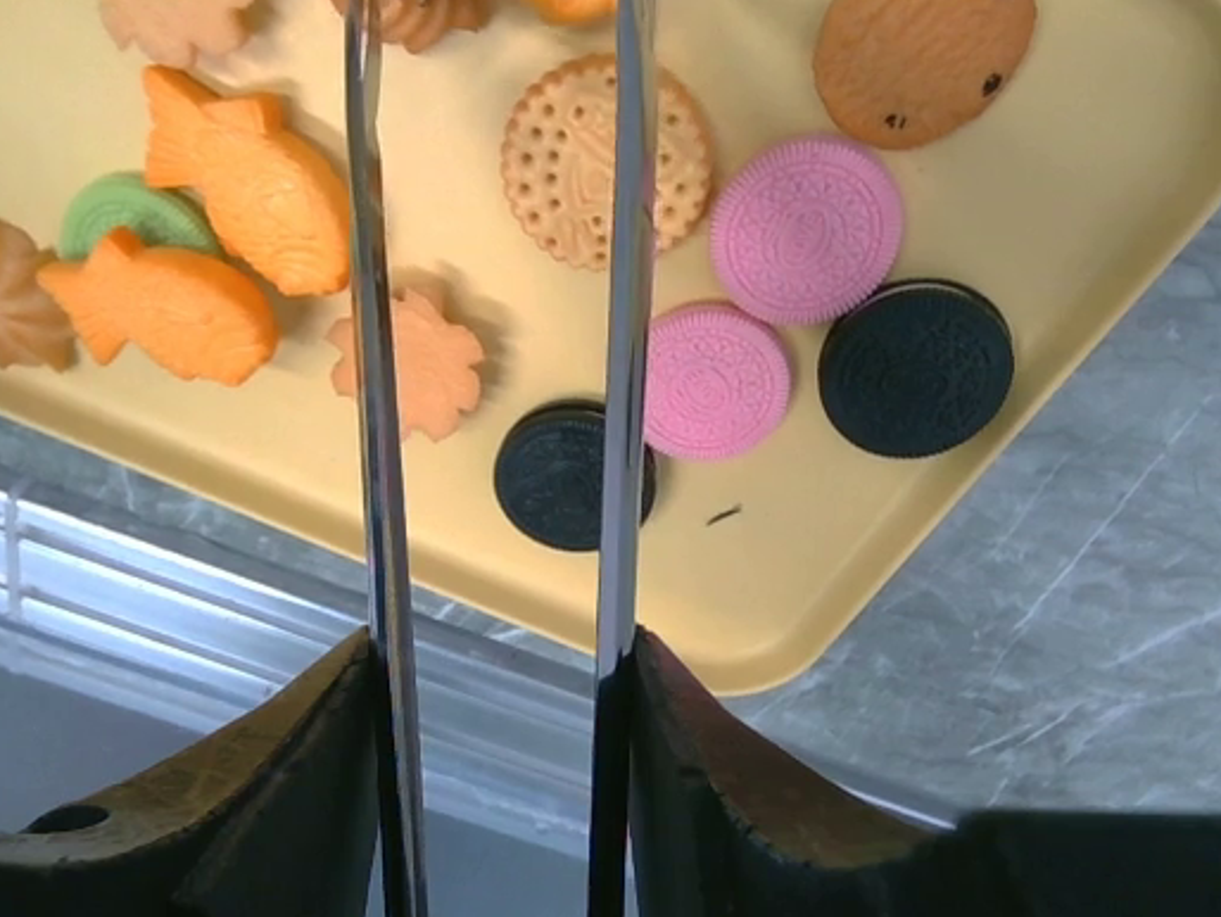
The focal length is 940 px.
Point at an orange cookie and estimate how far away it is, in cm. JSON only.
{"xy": [918, 51], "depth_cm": 19.3}
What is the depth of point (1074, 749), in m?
0.320
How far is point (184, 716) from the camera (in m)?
0.368
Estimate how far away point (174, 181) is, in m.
0.228
